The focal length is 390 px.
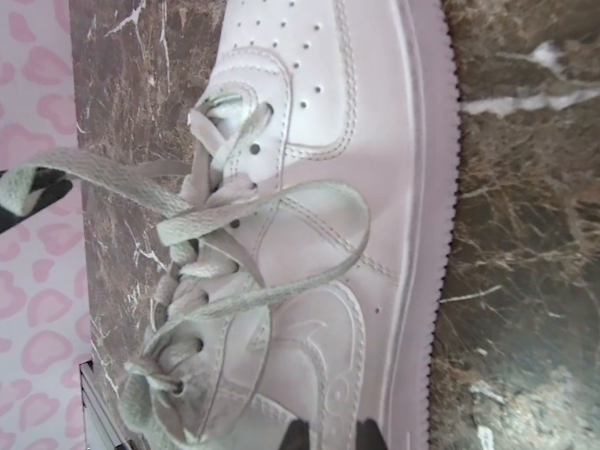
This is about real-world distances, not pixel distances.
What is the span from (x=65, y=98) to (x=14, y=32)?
0.10m

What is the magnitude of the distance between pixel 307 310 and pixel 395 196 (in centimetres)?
4.7

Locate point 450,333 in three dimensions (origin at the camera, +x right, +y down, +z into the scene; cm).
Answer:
(6.4, 4.3, 16.0)

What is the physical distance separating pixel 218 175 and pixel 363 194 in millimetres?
53

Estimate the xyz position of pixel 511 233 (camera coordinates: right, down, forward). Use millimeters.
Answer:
(78, 3, 137)

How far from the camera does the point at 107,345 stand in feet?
1.95

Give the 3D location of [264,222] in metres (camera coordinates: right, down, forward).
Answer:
(-0.011, -0.001, 0.135)

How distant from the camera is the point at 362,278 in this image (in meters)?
0.13

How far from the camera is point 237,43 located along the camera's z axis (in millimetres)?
148

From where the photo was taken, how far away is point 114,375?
0.58 metres

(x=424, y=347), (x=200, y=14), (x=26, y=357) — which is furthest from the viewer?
(x=26, y=357)

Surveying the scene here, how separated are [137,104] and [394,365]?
36.9cm

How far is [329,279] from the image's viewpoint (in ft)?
0.41

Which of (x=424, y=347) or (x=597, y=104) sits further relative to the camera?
(x=424, y=347)

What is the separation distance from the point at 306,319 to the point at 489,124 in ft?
0.31

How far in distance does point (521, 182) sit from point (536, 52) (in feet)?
0.13

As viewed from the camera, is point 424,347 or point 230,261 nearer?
point 230,261

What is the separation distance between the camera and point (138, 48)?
0.39 meters

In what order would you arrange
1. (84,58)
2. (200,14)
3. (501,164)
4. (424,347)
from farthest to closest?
(84,58) → (200,14) → (424,347) → (501,164)

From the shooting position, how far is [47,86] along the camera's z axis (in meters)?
0.64

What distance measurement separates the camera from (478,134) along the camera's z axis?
14.2 centimetres

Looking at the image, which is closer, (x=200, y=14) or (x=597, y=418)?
(x=597, y=418)

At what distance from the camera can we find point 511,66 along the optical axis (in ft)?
0.43
